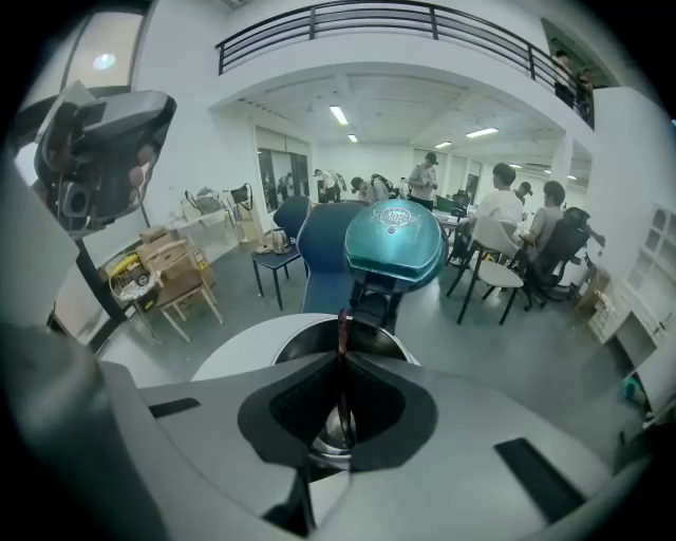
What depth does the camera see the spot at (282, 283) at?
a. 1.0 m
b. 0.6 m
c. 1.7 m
c
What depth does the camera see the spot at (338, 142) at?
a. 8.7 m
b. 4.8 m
b
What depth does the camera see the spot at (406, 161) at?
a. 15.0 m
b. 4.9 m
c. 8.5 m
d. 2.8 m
b
